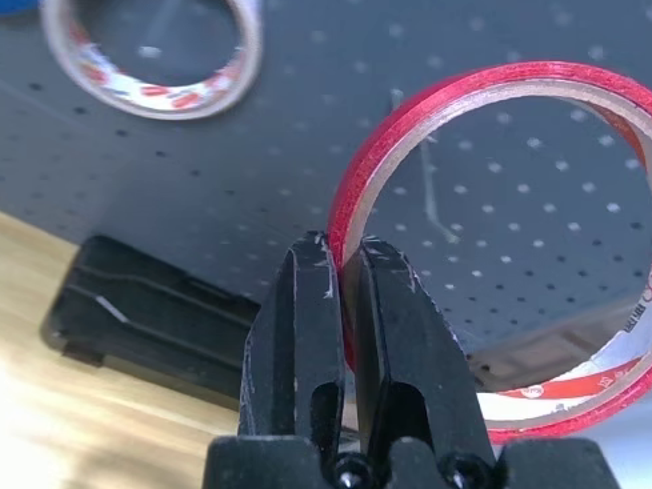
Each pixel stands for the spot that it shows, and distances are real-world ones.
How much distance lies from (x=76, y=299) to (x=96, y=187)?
7.7 cm

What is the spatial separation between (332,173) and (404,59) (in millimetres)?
78

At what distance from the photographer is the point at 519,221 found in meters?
0.31

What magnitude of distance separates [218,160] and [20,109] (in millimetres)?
109

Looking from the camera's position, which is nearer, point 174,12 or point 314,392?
point 314,392

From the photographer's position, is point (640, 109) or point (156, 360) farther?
point (156, 360)

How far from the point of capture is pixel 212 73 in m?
0.24

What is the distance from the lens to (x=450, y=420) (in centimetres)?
7.7

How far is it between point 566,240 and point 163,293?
0.27 m

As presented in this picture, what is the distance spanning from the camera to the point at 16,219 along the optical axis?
350 millimetres

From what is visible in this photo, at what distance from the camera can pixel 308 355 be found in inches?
3.34

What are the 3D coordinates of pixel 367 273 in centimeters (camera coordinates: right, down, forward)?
(0.8, 0.6, 10.8)

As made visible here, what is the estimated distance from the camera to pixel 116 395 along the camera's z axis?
1.207 ft

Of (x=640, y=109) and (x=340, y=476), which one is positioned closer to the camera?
(x=340, y=476)

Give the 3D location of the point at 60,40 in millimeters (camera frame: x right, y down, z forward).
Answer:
(-114, -87, 216)

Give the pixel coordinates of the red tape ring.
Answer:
(531,237)

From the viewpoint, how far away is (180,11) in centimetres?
21.6

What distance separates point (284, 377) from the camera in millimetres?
82
